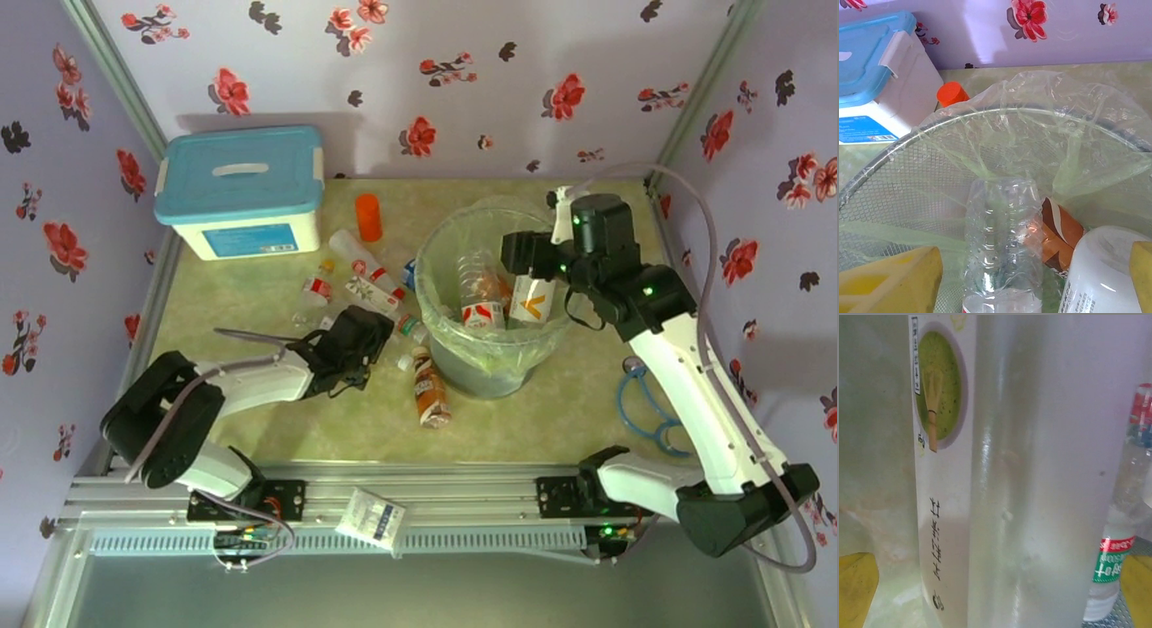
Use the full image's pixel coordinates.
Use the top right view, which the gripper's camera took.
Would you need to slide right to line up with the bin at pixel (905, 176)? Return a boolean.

False

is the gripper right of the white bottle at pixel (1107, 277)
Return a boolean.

False

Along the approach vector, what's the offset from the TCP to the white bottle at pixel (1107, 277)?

About 0.043 metres along the axis.

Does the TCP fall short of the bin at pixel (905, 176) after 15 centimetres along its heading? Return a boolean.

False

